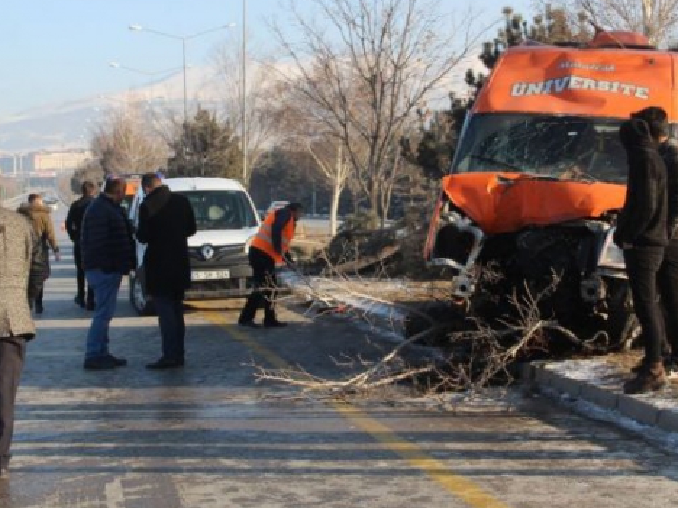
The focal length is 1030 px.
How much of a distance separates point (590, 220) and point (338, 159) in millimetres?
38545

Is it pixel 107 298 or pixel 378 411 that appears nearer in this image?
pixel 378 411

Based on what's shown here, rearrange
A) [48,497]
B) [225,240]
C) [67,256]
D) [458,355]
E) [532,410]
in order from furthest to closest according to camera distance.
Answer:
[67,256] → [225,240] → [458,355] → [532,410] → [48,497]

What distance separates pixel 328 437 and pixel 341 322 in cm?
660

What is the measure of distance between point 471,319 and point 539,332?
0.62m

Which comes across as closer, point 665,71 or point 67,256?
point 665,71

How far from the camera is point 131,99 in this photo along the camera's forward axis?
7099cm

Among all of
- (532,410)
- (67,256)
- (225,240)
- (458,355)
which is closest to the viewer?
(532,410)

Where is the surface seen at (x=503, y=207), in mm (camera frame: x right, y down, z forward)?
(1469, -414, 9150)

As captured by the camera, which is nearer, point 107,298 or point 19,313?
point 19,313

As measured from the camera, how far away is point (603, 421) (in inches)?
297

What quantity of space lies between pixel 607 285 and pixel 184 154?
127 ft

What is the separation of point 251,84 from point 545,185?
136 feet

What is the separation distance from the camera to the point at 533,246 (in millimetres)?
9008

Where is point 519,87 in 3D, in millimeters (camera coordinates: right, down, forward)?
(1869, -1728, 10603)

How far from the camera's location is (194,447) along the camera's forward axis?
6966 mm

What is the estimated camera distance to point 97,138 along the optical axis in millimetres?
77809

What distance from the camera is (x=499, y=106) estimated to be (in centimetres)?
1054

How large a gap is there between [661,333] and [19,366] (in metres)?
4.56

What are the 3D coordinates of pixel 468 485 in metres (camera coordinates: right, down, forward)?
(0.74, 1.32, 5.87)

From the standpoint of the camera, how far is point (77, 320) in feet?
48.4

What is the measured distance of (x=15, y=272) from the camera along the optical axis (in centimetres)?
628

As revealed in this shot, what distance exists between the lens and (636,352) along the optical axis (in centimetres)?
925
